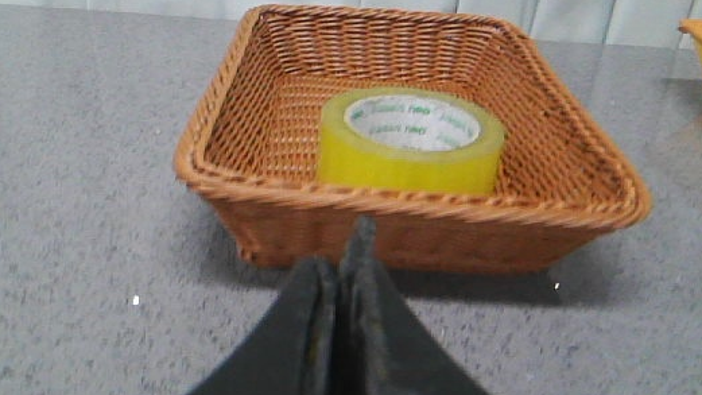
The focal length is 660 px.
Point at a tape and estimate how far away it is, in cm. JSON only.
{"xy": [399, 148], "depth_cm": 35.8}
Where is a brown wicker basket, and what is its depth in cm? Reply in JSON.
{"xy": [569, 189], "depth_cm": 38.9}
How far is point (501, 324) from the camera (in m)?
0.334
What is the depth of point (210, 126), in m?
0.368
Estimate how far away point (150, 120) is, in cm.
51.8
